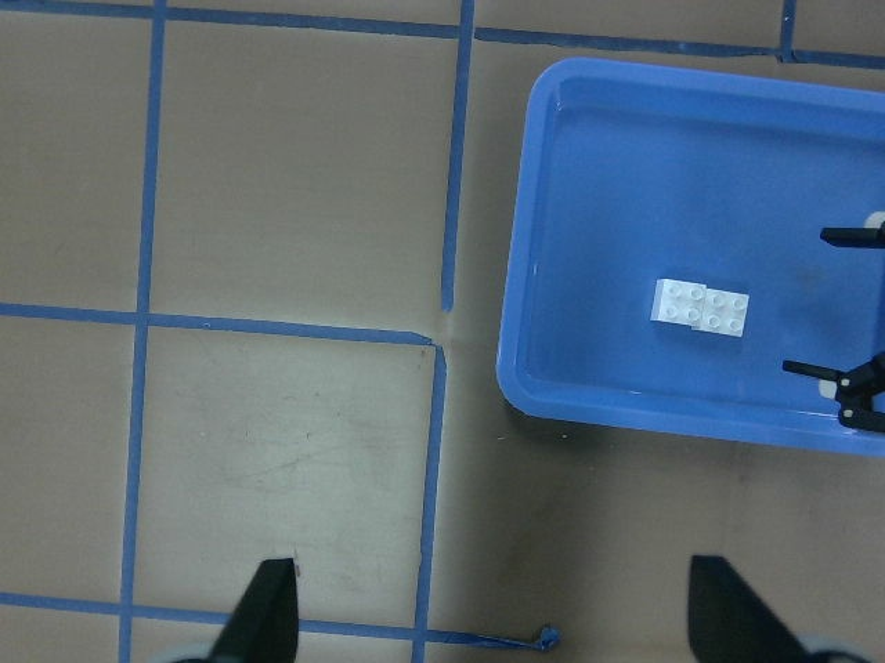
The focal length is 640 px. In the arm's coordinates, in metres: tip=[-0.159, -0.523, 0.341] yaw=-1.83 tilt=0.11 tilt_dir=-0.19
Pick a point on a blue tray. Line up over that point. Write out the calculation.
Blue tray: at (708, 178)
Where the gripper would land: (469, 405)
Offset right in the image ~ 0.189 m
Offset up in the image ~ 0.174 m
Image right, in the arm's axes = (cos(yaw), sin(yaw)) = (cos(-1.83), sin(-1.83)) = (-0.256, -0.967)
Image up, in the arm's axes = (-sin(yaw), cos(yaw)) = (0.967, -0.256)
Move = offset right * image right + offset up * image up = 0.189 * (-0.256, -0.967) + 0.174 * (0.967, -0.256) = (0.120, -0.227) m
Target = tip + move = (-0.159, -0.523) + (0.120, -0.227) = (-0.039, -0.750) m
Length of the move = sqrt(0.120**2 + (-0.227)**2) = 0.257 m
Lined up before the move (within 0.02 m)? 0.257 >= 0.02, so no
